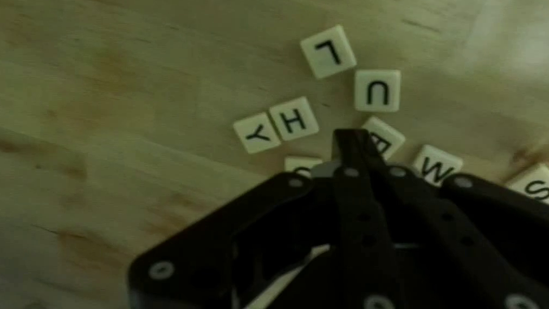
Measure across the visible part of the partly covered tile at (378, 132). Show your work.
Physical size ≈ 2.0 cm
Opposite edges: (366, 121), (397, 150)
Size in pixels = √((397 − 366)² + (150 − 121)²) = 42 px
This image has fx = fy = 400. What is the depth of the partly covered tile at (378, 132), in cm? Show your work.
Depth = focal length × physical size / size in pixels = 400 × 2.0 / 42 = 19.0 cm
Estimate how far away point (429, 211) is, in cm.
9.9
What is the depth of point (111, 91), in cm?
20.1
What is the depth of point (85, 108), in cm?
20.9
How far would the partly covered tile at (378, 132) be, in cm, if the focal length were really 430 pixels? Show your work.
Depth = focal length × physical size / size in pixels = 430 × 2.0 / 42 = 20.5 cm
